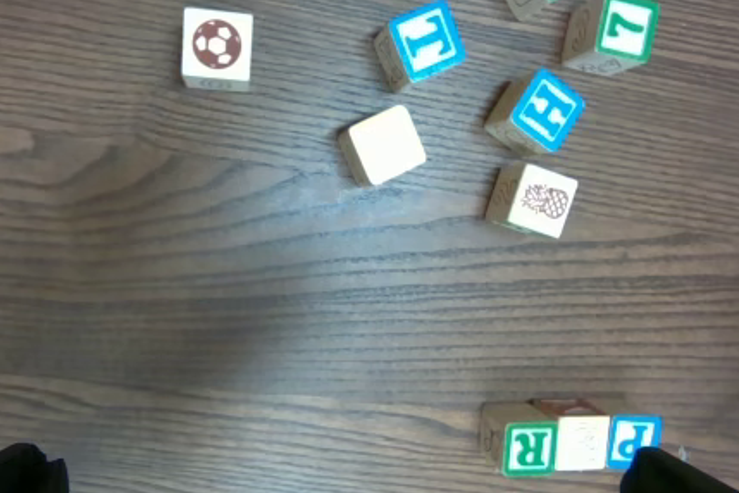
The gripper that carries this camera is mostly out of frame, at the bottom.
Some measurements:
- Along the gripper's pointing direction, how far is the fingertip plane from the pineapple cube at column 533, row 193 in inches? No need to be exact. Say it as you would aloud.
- eight inches
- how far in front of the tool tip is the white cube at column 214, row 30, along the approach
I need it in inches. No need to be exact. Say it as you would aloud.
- eight inches
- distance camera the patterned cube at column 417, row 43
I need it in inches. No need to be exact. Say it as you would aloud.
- ten inches
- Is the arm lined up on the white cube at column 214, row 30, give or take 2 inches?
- no
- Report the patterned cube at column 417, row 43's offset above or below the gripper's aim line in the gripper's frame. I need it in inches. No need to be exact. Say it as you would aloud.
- two inches up
